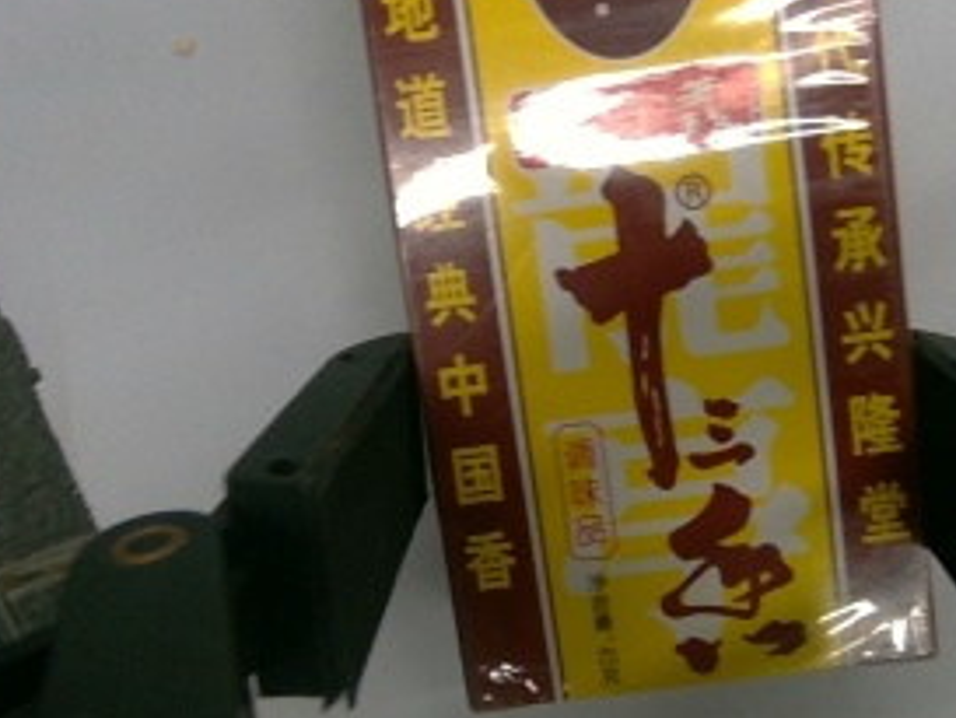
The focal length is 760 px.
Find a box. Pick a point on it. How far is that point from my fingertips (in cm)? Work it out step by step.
Where the fingertips would meet: at (643, 390), depth ~ 11.4 cm
Box: at (625, 64), depth ~ 7.7 cm
Forward = object depth - fingertip depth = 7.7 - 11.4 = -3.7 cm
Right of the fingertips ~ -0.5 cm
Down from the fingertips ~ -3.5 cm
Total distance = sqrt(forward**2 + right**2 + down**2) = sqrt((-3.7)**2 + (-0.5)**2 + (-3.5)**2) = 5.1 cm
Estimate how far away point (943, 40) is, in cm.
10.9
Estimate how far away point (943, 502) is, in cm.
8.1
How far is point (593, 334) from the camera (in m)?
0.080
